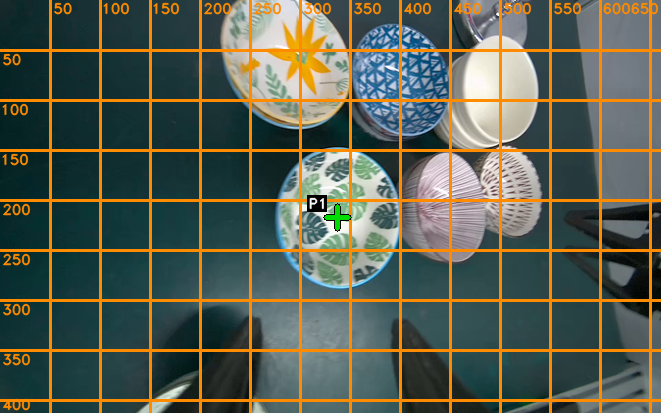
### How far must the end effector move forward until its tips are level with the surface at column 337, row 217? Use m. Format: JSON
{"answer_m": 0.164}

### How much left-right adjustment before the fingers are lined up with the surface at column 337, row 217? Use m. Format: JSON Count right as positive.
{"right_m": 0.012}

